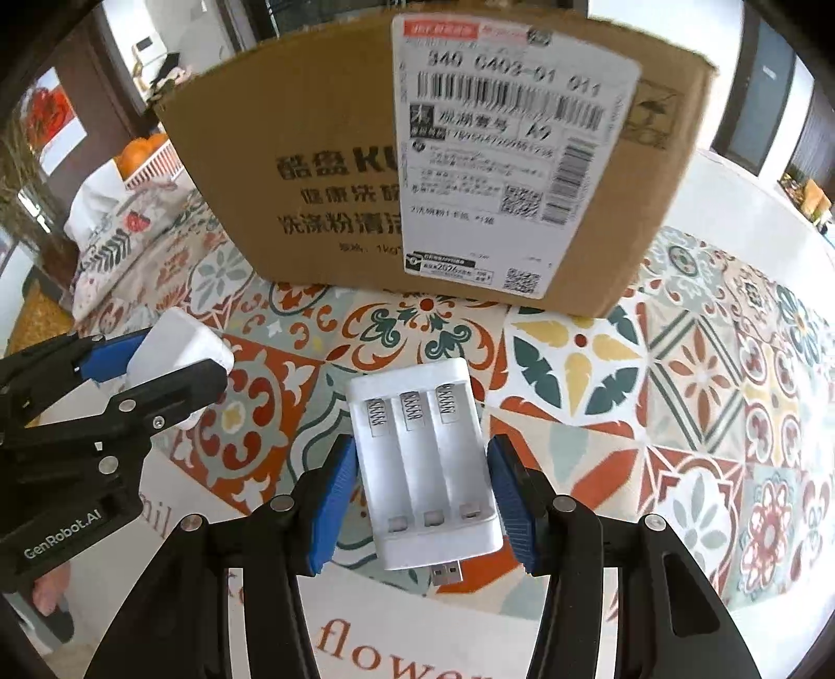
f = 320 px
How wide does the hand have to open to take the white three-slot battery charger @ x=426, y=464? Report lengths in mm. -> Something like 46 mm.
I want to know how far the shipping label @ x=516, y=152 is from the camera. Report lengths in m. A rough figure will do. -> It's 0.09 m away.
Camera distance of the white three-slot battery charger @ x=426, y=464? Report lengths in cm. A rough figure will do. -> It's about 11 cm away.
